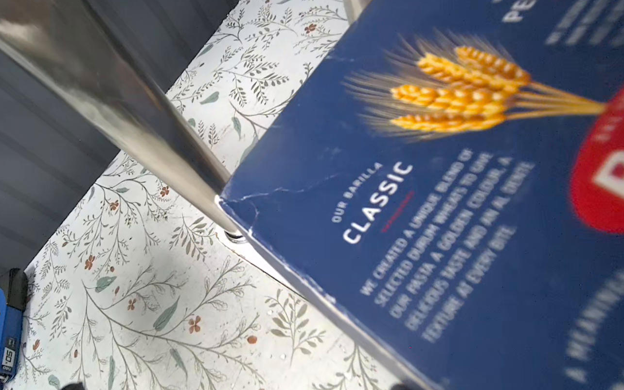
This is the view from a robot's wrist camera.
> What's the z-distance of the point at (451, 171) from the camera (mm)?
Roughly 97mm.
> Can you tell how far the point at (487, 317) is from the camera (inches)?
Its depth is about 3.0in.
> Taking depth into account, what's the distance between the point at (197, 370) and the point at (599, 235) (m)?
They're about 0.244m apart.
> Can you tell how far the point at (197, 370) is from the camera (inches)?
I'd estimate 9.2in.
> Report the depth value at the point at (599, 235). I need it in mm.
78mm from the camera.
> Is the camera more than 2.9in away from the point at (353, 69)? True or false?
true
